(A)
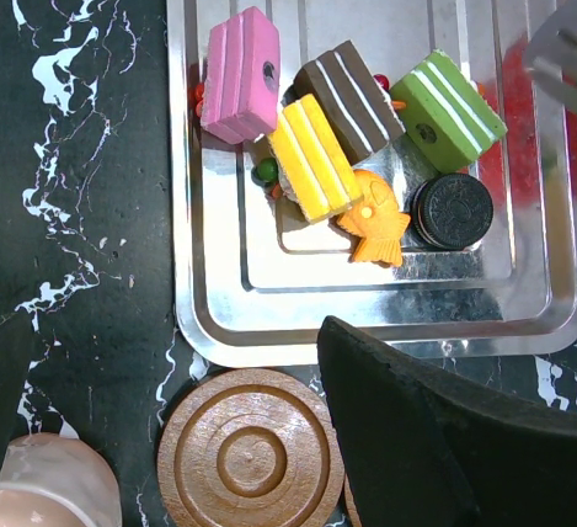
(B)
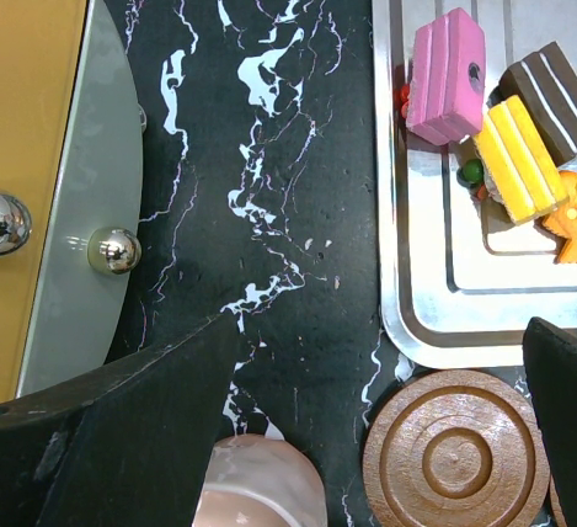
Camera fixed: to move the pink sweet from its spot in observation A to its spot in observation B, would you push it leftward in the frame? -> no
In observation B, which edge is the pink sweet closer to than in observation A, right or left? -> right
